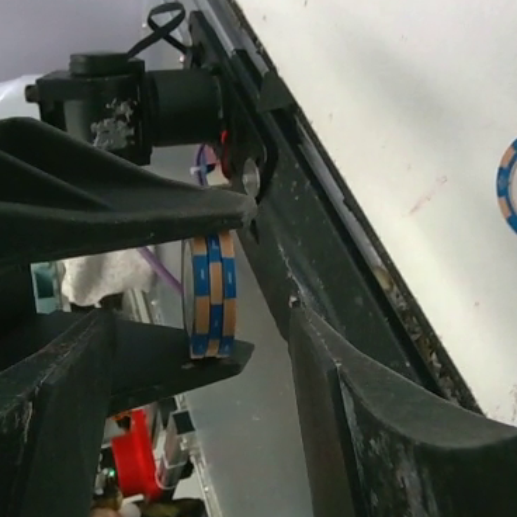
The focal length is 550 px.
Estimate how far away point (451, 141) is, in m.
0.23
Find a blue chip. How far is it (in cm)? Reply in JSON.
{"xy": [211, 298], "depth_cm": 13.8}
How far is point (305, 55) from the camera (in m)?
0.33
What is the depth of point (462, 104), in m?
0.22
